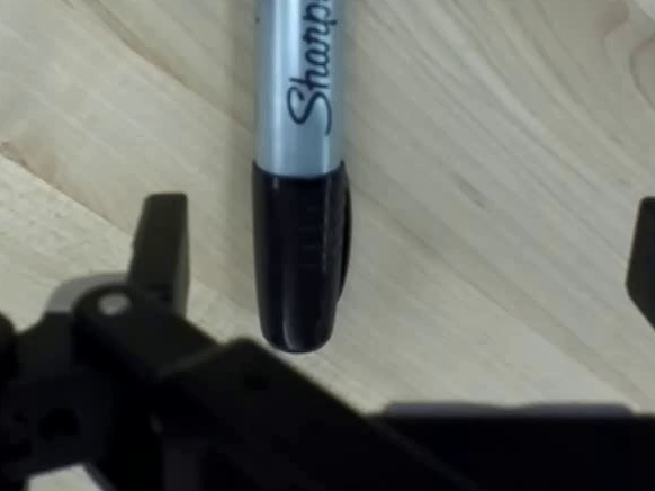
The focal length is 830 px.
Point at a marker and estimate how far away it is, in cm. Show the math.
Pixel: (301, 178)
Opposite edges: (261, 61), (341, 60)
Apparent span = √((341 - 261)² + (61 - 60)²) = 80 px
Actual span ≈ 1.8 cm
Distance from the camera = focal length × actual span / apparent span = 830 × 1.8 / 80 = 18.7 cm
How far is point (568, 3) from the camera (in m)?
0.210
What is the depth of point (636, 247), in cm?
16.1
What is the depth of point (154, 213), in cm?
14.4
